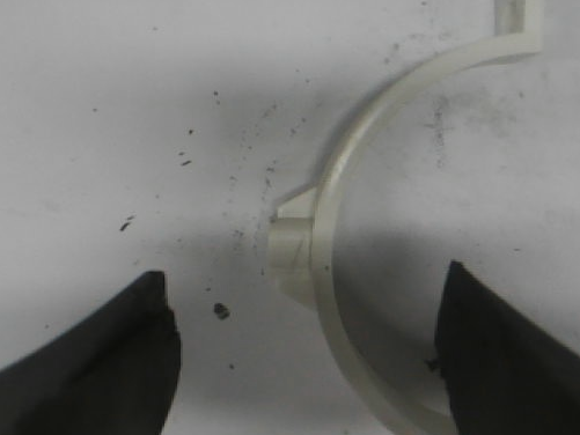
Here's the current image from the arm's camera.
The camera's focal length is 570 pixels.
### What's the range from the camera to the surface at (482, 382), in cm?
10.1 centimetres

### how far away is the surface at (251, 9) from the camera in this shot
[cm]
16.5 centimetres

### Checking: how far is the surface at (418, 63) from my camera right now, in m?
0.167 metres

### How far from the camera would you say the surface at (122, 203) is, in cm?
17.0 centimetres

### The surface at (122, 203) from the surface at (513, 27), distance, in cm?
12.6 centimetres

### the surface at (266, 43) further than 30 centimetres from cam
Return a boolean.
False

